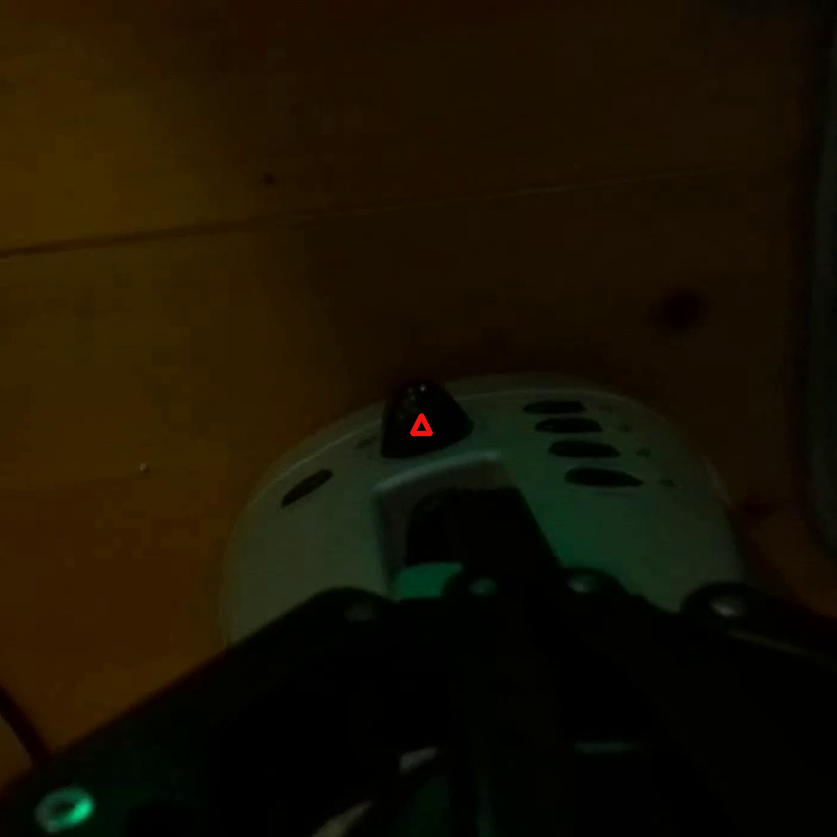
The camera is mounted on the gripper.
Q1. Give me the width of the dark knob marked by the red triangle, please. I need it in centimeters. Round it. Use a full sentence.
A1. Width-wise, the dark knob marked by the red triangle comes in at 2cm.

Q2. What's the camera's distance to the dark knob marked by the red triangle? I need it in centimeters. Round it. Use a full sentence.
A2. The dark knob marked by the red triangle appears at a camera distance of 22cm.

